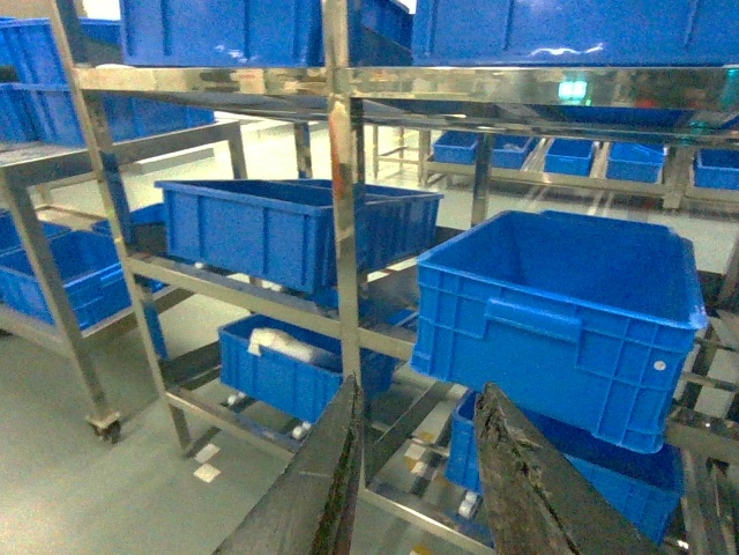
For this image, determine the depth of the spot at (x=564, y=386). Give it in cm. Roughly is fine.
Roughly 54 cm from the viewpoint.
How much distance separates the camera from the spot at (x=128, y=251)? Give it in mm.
Roughly 1106 mm.
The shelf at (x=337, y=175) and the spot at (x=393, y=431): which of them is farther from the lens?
The spot at (x=393, y=431) lies farther out.
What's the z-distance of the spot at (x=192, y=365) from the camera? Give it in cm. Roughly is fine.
Looks like 138 cm.
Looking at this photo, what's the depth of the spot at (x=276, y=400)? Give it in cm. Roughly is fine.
It's roughly 122 cm from the lens.
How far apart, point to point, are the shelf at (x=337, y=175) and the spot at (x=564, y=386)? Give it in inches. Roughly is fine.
Just about 17 in.
